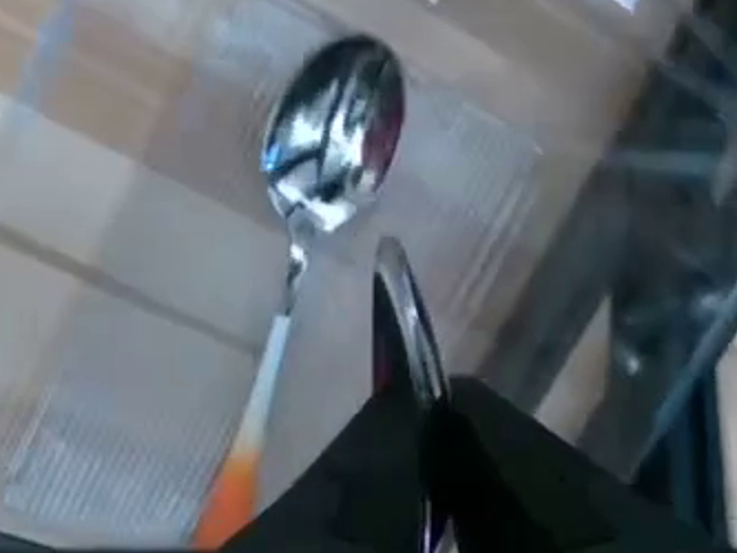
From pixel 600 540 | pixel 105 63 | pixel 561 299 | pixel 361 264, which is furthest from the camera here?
pixel 561 299

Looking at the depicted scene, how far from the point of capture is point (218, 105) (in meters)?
0.228

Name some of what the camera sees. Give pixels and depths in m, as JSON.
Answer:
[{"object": "orange-handled spoon", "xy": [315, 193], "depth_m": 0.232}]

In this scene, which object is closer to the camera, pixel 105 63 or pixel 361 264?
pixel 105 63

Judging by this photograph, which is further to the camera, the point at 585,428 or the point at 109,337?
the point at 585,428

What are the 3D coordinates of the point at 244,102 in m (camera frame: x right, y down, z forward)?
(-0.040, -0.056, 0.229)

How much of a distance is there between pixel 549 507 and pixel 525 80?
8.09 inches

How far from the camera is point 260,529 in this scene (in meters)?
0.062

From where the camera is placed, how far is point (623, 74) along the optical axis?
0.255m

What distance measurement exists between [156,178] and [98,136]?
0.84 inches

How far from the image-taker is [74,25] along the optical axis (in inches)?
8.45

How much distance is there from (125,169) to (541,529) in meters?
0.194

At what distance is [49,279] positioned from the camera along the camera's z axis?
23.0 centimetres

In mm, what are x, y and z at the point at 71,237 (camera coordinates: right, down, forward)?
(-95, -12, 228)

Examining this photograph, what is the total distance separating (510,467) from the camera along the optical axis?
76 millimetres

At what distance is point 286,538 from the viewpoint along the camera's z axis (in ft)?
0.196

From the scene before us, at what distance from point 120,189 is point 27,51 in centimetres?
4.8

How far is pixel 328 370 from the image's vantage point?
0.828ft
